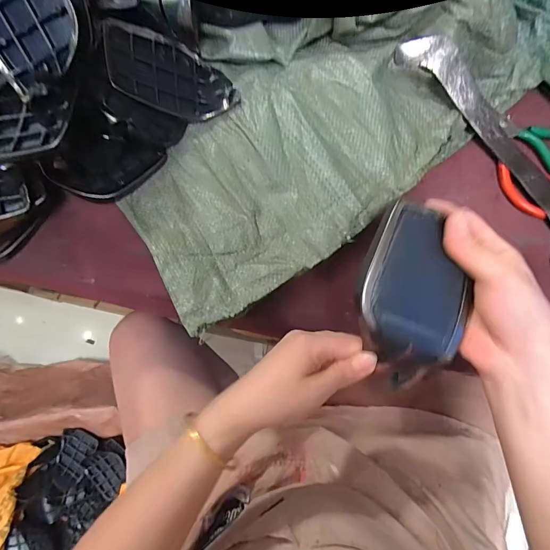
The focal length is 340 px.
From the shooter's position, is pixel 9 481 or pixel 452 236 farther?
pixel 9 481

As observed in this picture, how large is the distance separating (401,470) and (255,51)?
52.7cm

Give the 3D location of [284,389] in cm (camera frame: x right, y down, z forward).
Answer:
(0.7, 8.7, 26.0)

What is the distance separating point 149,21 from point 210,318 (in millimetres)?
320

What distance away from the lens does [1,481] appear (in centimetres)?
85.2

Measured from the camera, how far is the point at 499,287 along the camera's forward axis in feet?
0.73

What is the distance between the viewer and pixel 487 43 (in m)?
0.38

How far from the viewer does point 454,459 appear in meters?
0.43

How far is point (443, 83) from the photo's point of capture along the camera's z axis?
0.38 meters

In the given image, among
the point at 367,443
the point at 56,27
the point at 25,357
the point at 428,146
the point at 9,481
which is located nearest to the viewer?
the point at 56,27

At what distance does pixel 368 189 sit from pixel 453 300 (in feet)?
0.56

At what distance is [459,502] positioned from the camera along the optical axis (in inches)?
15.55

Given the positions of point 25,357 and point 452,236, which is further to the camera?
point 25,357

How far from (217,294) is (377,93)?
0.911 feet

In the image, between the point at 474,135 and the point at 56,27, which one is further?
the point at 474,135

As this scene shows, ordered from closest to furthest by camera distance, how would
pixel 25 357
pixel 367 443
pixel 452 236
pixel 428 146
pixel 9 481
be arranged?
pixel 452 236 → pixel 428 146 → pixel 367 443 → pixel 9 481 → pixel 25 357

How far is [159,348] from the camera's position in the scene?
53.9cm

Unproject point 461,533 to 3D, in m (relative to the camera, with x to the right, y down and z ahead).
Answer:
(0.203, 0.281, 0.369)

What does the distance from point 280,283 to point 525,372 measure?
211 mm

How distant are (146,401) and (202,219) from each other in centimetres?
25.4

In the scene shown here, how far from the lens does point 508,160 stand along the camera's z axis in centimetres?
38.5

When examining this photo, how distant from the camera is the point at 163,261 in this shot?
35.5cm

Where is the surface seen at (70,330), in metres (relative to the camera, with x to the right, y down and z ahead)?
(-0.636, 0.173, 1.055)
